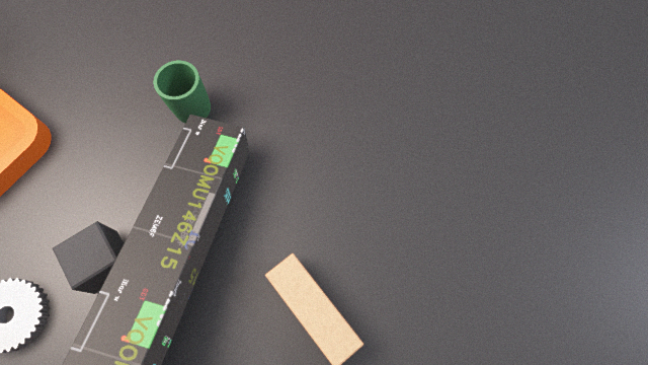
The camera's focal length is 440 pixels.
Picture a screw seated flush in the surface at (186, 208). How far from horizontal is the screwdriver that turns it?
81°.
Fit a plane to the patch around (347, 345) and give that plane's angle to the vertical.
90°.
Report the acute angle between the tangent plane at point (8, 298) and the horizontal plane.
0°.
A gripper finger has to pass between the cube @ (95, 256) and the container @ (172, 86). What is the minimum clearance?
92 mm.
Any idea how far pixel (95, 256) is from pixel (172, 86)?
133 mm.
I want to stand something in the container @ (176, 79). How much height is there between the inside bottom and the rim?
38 mm.
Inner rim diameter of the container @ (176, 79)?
27 mm.
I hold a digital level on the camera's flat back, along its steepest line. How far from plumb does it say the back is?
71°.
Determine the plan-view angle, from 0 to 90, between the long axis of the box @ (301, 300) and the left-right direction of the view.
51°.
